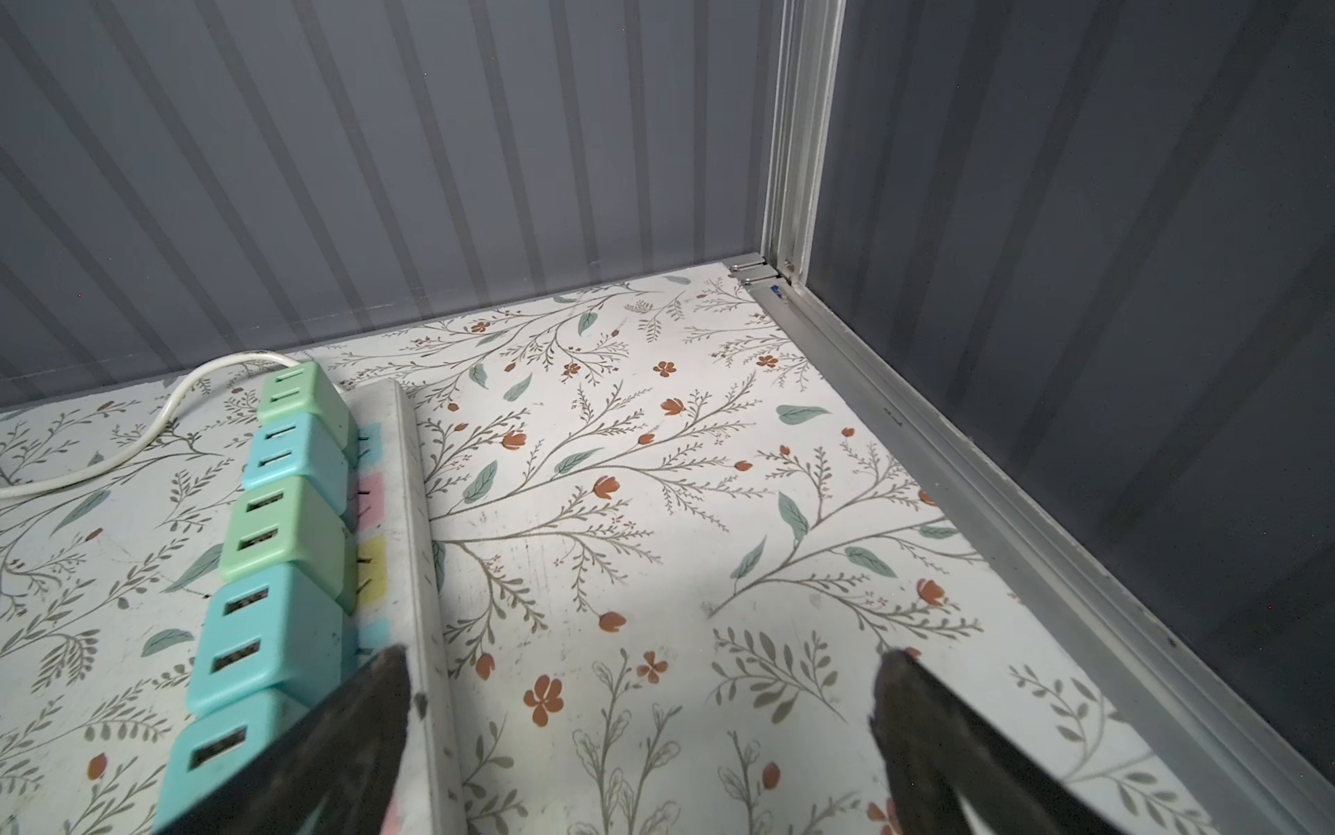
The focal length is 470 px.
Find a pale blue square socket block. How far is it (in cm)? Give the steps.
Pixel: (275, 627)
Edges: (262, 571), (271, 686)
Apparent size = √((271 − 262)² + (686 − 571)²) = 115 px
Actual size ≈ 3.8 cm
Depth = focal length × actual size / apparent size = 470 × 3.8 / 115 = 15.5 cm
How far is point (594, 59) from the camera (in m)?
0.38
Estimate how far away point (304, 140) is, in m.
0.36
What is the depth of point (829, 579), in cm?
21.9
